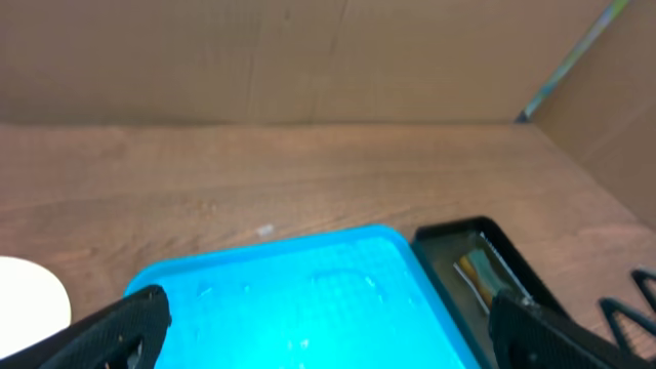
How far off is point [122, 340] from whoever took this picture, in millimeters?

75 mm

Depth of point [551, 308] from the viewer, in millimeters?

510 mm

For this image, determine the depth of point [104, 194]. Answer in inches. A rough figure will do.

19 in

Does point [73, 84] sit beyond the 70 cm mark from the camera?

no

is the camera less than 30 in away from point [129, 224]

yes

